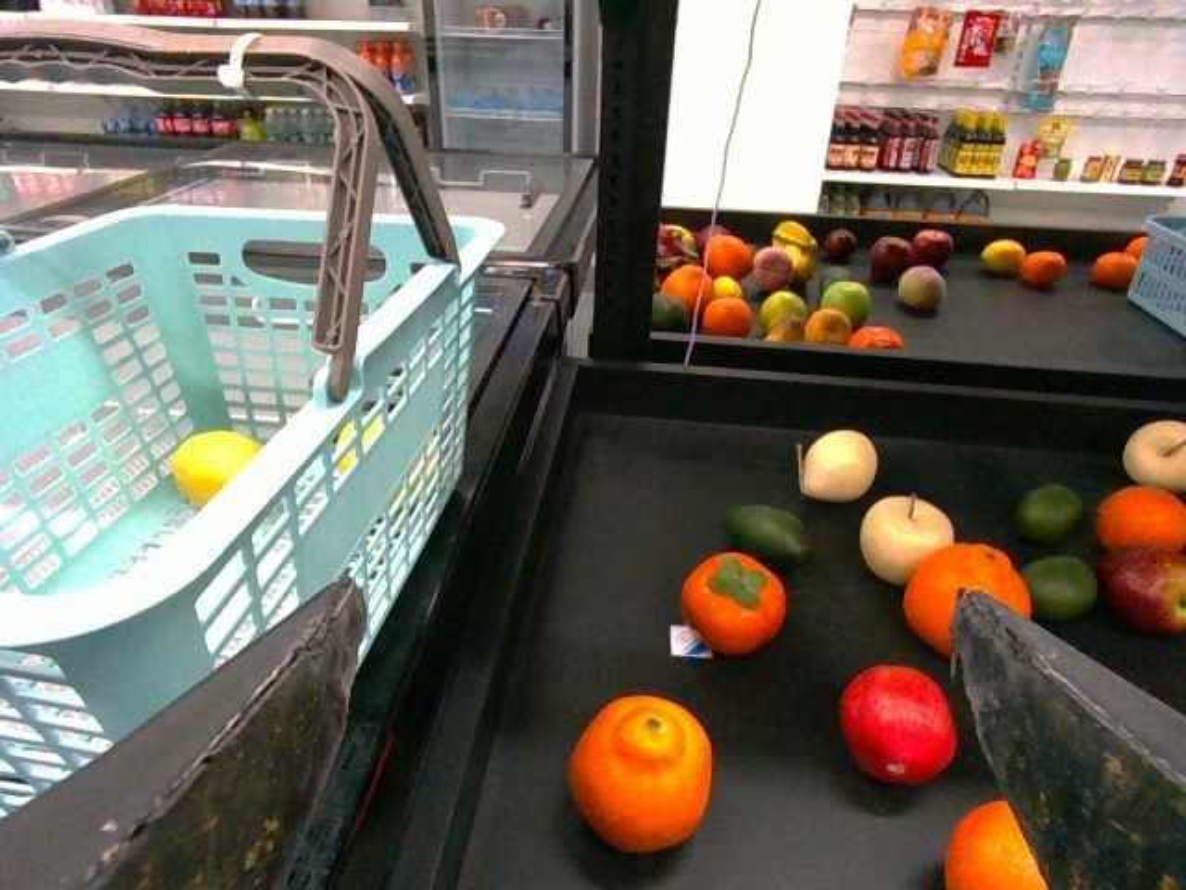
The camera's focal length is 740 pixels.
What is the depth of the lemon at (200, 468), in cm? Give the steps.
Real size ≈ 5.2 cm
Edges: (180, 489), (236, 432)
Size in pixels = √((236 − 180)² + (489 − 432)²) = 80 px
Depth = focal length × real size / size in pixels = 740 × 5.2 / 80 = 48.1 cm
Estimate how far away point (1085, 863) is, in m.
0.078
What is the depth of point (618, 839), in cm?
45.5
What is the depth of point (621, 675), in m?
0.602
